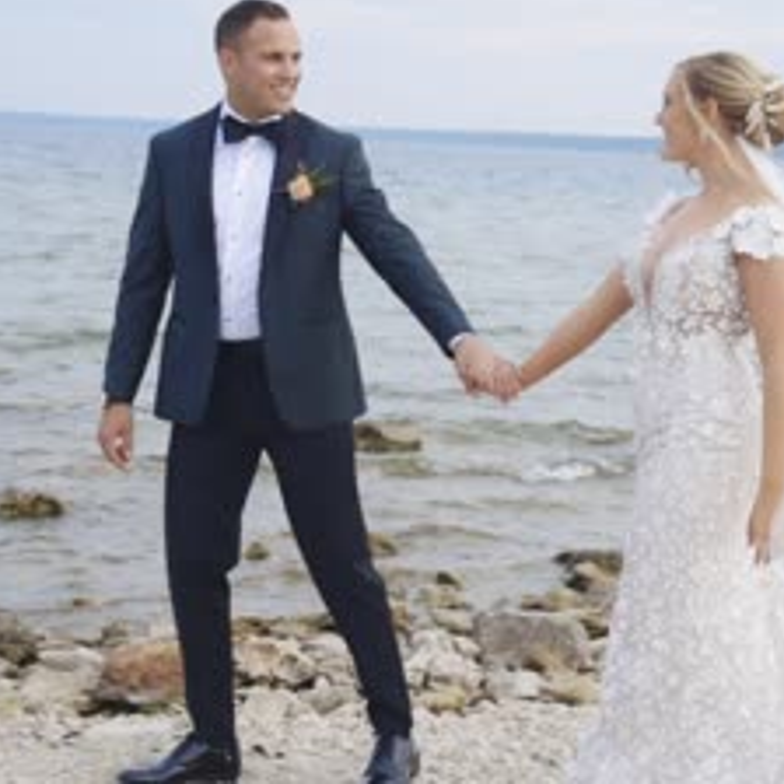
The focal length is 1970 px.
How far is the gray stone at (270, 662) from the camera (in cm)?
827.3
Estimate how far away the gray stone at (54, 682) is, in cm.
828.9
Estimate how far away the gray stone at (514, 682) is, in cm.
837.5
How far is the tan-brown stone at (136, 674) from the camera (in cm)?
769.9
